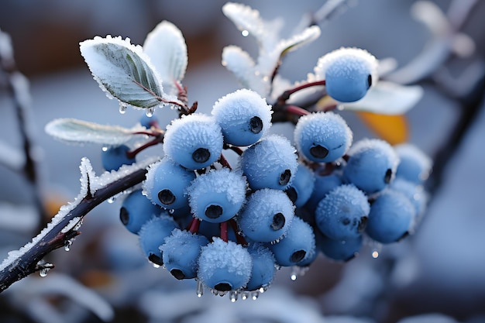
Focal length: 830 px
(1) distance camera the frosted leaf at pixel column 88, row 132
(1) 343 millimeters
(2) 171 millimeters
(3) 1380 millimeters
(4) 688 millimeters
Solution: 2
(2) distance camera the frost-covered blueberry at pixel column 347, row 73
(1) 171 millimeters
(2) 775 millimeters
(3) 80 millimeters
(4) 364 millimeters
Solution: 1
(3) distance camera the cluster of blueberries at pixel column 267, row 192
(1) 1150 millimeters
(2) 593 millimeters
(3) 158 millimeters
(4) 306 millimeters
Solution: 3
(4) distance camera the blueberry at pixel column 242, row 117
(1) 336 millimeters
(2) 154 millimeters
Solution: 2
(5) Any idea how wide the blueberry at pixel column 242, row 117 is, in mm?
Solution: 11 millimeters
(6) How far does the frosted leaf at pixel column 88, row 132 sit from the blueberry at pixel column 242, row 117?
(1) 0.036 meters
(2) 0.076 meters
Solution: 1
